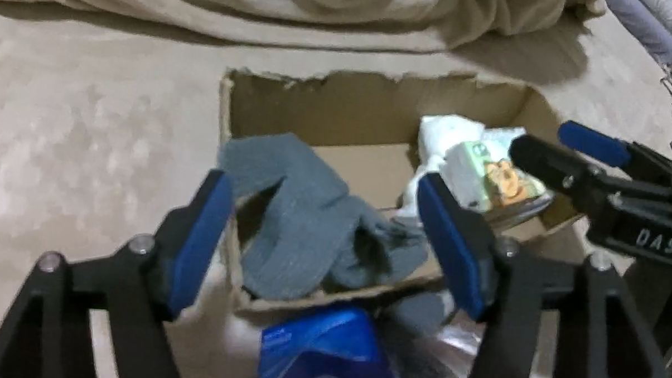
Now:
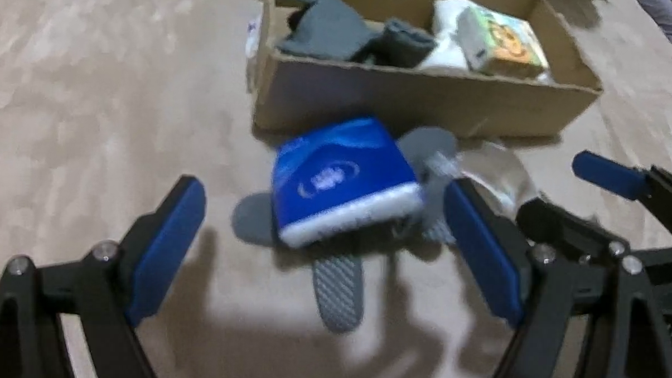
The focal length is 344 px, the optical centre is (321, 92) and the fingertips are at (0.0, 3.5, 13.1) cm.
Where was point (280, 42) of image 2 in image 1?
[247, 277]
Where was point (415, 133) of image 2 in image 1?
[402, 304]
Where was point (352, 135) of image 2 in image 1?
[336, 339]
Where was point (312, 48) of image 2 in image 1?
[283, 269]
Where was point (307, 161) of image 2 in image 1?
[292, 368]
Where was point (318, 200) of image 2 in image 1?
out of view
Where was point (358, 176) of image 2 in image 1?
out of view
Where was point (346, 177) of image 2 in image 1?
out of view
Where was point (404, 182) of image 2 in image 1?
out of view
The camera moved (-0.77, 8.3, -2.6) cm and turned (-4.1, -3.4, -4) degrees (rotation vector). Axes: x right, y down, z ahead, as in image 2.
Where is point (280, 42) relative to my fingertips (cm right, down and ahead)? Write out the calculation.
Same point in image 1: (247, 277)
Lens distortion: too large to triangulate
Estimated depth ≈ 14.9 cm
Right of the camera = (x − centre x) × depth ÷ focal length = (280 − 321) × 14.9 ÷ 344 = -1.8 cm
Down from the camera = (y − centre y) × depth ÷ focal length = (42 − 92) × 14.9 ÷ 344 = -2.2 cm
From the fingertips = (right, down, depth) − fingertips = (-1.8, -2.2, 14.9) − (0.0, 3.5, 13.1) = (-1.8, -5.7, 1.8) cm
If I closed now, would that point be between the fingertips? no
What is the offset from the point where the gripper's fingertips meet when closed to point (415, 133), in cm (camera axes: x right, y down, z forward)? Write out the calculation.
Same point in image 1: (402, 304)
Lens distortion: too large to triangulate
Estimated depth ≈ 17.8 cm
Right of the camera ≈ 5.0 cm
Down from the camera ≈ 2.2 cm
From the fingertips = (right, down, depth) − fingertips = (5.0, 2.2, 17.8) − (0.0, 3.5, 13.1) = (5.0, -1.3, 4.7) cm
If I closed now, would that point be between the fingertips? no
